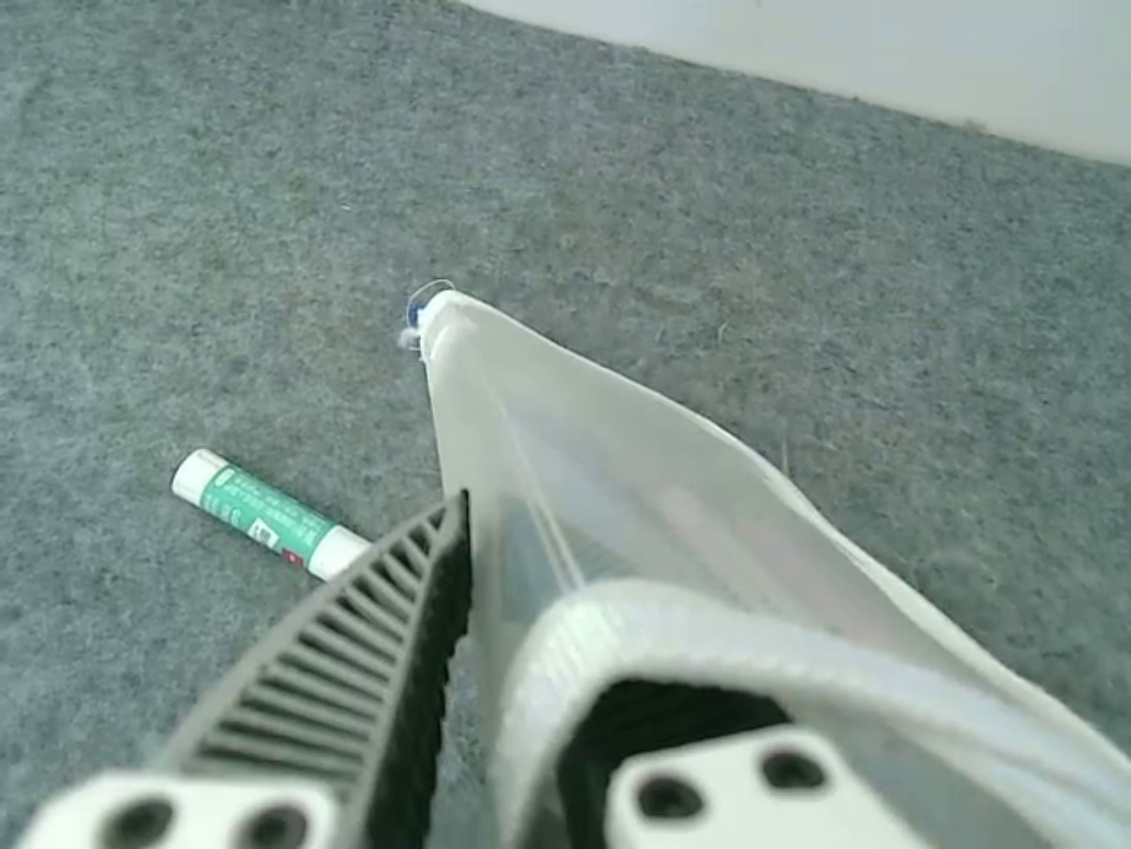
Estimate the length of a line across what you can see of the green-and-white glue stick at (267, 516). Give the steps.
Physical size ≈ 2.0 cm
Edges: (255, 538), (281, 492)
Size in the image = √((281 - 255)² + (538 - 492)²) = 53 px
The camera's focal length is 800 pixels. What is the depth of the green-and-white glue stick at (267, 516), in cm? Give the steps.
Depth = focal length · physical size / size in the image = 800 · 2.0 / 53 = 30.2 cm
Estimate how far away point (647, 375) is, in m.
0.371
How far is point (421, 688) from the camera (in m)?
0.099
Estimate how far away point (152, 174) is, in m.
0.378
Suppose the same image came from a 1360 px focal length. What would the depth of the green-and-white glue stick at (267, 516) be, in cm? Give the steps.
Depth = focal length · physical size / size in the image = 1360 · 2.0 / 53 = 51.3 cm
